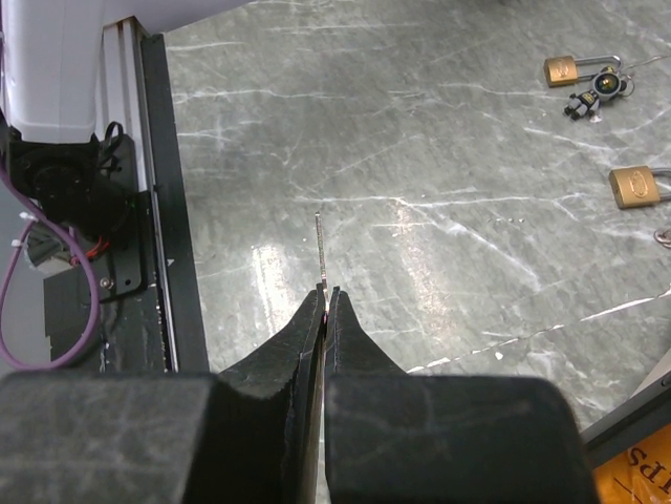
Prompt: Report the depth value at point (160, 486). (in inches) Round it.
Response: 1

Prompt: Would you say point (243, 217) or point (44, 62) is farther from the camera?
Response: point (243, 217)

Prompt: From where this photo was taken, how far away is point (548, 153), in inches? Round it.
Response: 16

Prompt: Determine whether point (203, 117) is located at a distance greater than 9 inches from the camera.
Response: yes

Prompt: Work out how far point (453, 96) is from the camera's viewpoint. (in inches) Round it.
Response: 17

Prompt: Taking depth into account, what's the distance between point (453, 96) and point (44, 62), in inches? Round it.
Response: 14

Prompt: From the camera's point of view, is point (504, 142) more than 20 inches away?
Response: no

